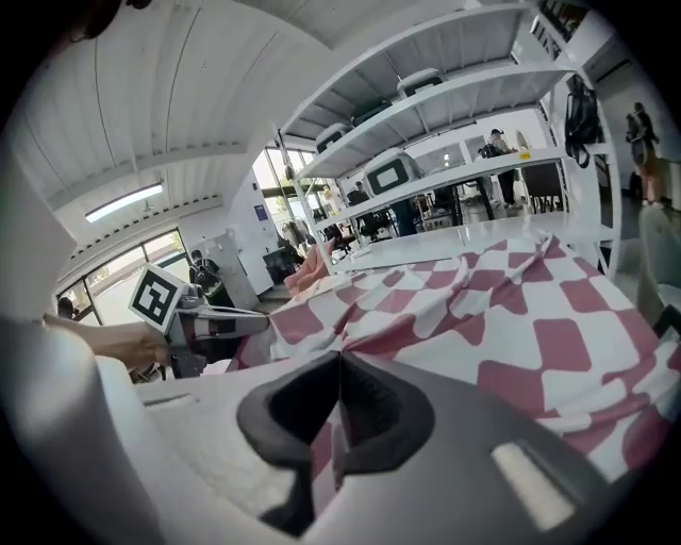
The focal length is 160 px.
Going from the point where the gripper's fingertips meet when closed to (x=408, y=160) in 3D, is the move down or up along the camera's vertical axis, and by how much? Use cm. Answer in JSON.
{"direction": "up", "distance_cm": 69.9}

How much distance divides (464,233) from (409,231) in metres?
1.12

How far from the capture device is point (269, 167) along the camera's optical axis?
4611 mm

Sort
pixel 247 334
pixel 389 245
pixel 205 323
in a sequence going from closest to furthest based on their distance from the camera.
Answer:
1. pixel 205 323
2. pixel 247 334
3. pixel 389 245

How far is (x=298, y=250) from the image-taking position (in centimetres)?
505.2

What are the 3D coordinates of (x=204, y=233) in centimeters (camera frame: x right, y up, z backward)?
(-318.8, 90.5, -306.8)

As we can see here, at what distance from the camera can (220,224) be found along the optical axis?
3.35m

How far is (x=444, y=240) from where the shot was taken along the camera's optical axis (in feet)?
3.15

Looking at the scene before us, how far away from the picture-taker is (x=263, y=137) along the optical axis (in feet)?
6.13

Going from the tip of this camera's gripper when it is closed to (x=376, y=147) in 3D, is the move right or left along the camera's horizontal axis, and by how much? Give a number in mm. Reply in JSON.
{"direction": "right", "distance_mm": 292}

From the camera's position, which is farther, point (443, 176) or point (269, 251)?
point (269, 251)

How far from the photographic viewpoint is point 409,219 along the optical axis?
196.5 centimetres

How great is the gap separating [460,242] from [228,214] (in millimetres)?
4666

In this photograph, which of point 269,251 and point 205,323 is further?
point 269,251

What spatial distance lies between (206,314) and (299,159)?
23.170ft

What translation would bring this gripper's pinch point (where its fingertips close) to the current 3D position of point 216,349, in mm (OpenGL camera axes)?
(-189, -70, -96)

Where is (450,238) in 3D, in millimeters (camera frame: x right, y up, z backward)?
(734, 221, -937)

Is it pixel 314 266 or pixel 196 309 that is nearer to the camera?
pixel 196 309

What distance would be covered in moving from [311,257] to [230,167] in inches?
99.48

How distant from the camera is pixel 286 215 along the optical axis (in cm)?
495.0

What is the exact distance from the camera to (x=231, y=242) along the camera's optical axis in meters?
3.22

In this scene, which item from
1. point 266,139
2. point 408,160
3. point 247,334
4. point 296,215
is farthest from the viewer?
point 296,215

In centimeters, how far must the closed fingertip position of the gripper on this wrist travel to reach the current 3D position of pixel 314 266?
219.8

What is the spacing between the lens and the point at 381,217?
3.11 metres

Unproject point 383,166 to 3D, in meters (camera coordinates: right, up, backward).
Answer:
(0.260, 0.635, -0.848)

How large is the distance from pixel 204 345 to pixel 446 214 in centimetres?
219.9

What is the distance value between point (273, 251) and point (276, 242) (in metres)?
0.61
